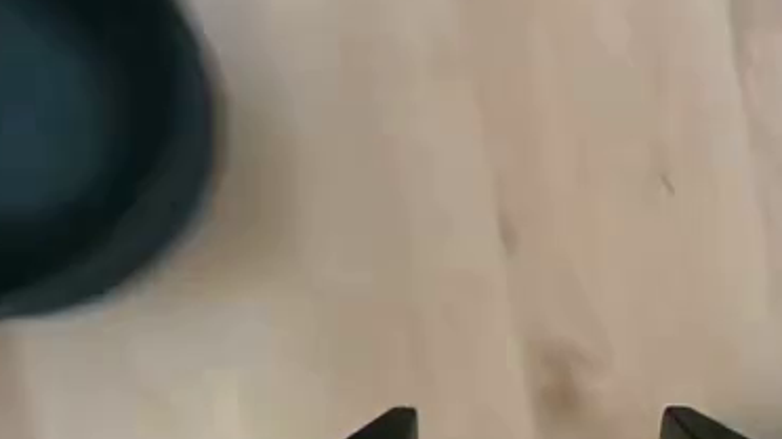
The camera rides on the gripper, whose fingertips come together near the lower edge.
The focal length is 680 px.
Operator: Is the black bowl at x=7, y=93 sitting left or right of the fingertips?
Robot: Left for the black bowl at x=7, y=93.
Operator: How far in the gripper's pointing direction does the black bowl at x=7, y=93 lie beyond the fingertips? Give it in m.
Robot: Still 0.184 m.
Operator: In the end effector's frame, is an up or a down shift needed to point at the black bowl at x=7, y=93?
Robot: You'd move up.
